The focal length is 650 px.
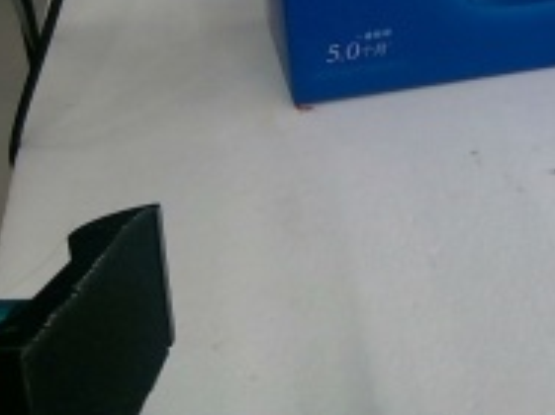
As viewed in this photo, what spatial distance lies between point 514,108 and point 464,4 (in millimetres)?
62

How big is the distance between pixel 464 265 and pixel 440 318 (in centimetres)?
2.9

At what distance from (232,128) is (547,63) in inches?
7.15

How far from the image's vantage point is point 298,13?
0.31 meters

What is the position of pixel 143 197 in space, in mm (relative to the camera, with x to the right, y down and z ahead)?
(-62, -5, 313)

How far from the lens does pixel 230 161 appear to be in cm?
32.4

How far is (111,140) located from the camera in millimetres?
344

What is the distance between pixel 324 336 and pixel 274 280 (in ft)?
0.11

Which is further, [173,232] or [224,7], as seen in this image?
[224,7]

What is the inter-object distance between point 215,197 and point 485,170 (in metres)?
0.13

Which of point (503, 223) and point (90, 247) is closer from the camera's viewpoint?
point (90, 247)

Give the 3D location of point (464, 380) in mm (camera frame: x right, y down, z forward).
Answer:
(69, 64, 231)

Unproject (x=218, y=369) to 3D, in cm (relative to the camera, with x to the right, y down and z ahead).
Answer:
(-2.1, 6.0, 24.5)

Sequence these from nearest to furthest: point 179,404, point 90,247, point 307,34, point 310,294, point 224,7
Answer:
point 90,247
point 179,404
point 310,294
point 307,34
point 224,7

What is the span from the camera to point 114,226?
0.302ft

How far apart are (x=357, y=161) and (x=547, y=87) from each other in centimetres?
12.2

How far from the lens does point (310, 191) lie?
0.999ft

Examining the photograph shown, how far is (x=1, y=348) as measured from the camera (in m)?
0.07

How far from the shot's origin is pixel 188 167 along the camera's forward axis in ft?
1.06

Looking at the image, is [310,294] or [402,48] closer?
[310,294]

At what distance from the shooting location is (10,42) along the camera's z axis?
168.3 centimetres

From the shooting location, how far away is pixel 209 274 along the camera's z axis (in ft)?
0.91

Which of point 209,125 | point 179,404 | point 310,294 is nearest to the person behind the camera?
point 179,404
